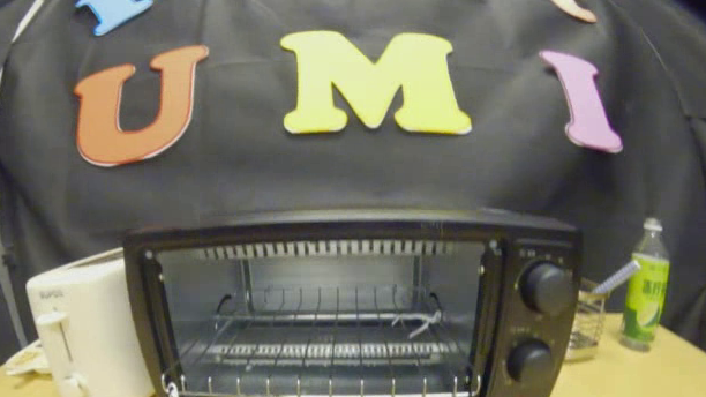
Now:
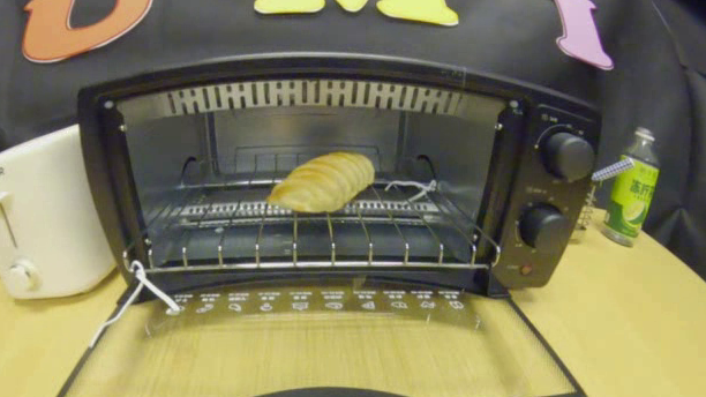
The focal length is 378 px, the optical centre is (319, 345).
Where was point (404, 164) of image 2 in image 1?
[418, 295]
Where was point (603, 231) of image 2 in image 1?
[620, 340]
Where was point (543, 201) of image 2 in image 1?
[528, 338]
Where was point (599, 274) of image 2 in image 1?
[610, 390]
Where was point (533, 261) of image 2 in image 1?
[524, 395]
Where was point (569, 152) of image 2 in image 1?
[546, 287]
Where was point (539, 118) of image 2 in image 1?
[516, 255]
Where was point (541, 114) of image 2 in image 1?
[519, 251]
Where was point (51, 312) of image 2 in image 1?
out of view
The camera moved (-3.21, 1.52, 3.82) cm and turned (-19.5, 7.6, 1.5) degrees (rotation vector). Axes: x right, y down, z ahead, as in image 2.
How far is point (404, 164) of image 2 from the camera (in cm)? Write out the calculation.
Match in image 1: (418, 295)
Lens distortion: too large to triangulate
Depth by eye ≈ 34.3 cm
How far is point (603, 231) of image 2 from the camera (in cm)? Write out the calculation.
Match in image 1: (620, 340)
Lens distortion: too large to triangulate
Depth by eye ≈ 39.3 cm
